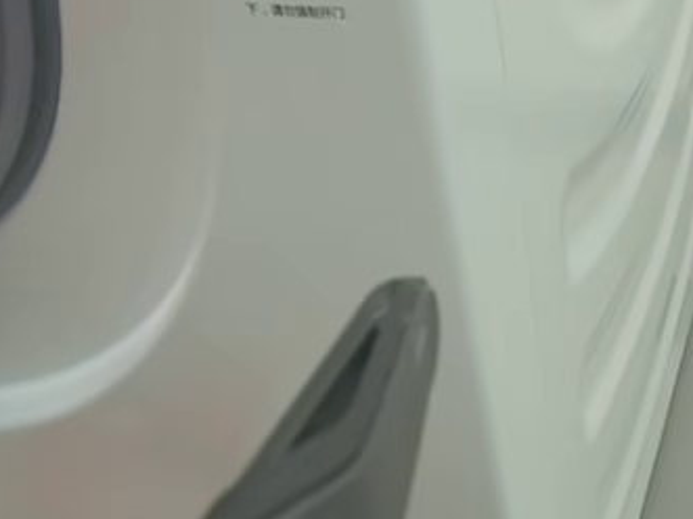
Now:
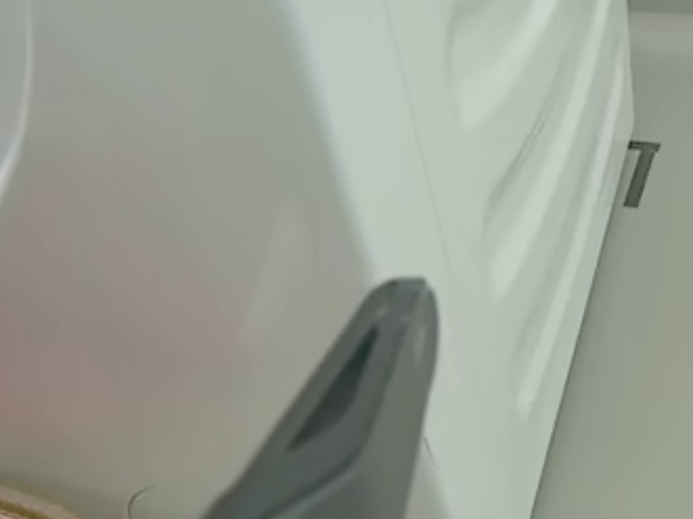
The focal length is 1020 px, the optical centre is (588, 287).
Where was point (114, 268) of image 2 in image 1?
[252, 404]
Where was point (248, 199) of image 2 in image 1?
hidden
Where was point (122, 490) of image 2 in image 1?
out of view
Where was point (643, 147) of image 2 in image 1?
out of view
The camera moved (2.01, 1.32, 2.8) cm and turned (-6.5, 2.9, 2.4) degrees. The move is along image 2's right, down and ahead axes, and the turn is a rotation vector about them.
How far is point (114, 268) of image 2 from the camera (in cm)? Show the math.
In image 1: (252, 404)
Lens distortion: small
Without the rotation = (252, 404) rotated by (6.5, -2.9, -2.4) degrees = (199, 304)
Parallax in x = 199 - 114 = 85 px
Pixels from centre = 199 - 588 = -389 px
Depth = (focal length * move right - pixels from centre * move ahead) / parallax = (1020 * 2.01 - (-389) * 2.8) / 85 = (2050.2 - (-1089.2)) / 85 = 3139.4 / 85 = 36.9 cm
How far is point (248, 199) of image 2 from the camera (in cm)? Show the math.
In image 1: hidden, so can't triangulate
Estimated depth: about 33.1 cm
